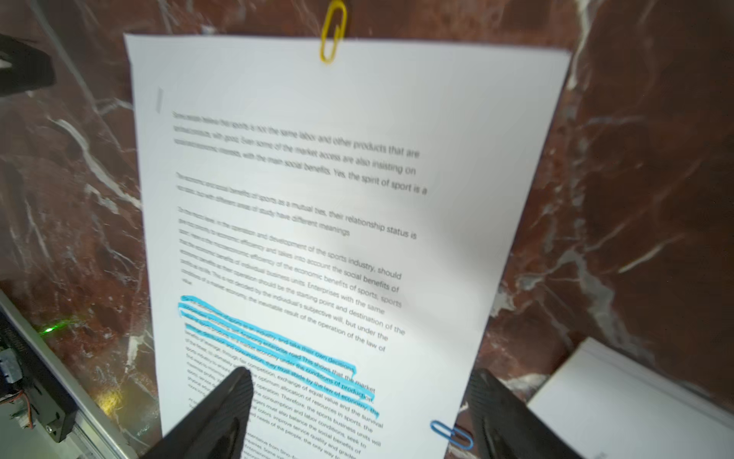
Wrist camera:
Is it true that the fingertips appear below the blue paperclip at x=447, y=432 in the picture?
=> no
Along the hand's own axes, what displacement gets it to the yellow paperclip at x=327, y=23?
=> 0.014 m left, 0.112 m up, 0.070 m forward
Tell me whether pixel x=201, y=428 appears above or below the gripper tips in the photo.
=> below
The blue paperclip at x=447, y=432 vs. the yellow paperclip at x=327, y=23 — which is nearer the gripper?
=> the blue paperclip
